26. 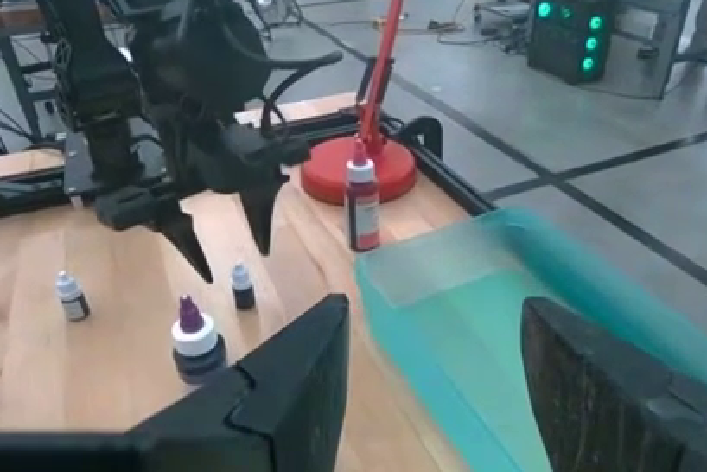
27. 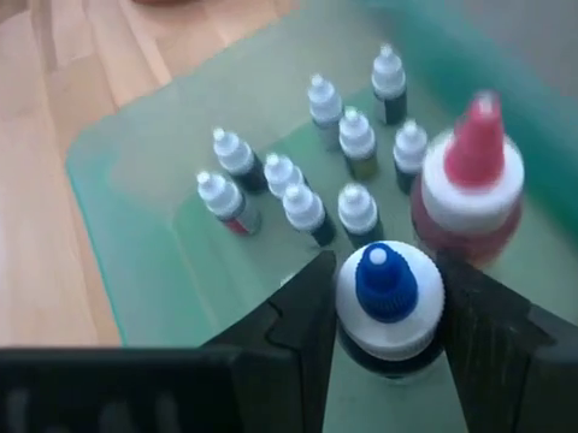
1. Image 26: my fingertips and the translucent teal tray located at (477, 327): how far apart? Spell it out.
Sixteen inches
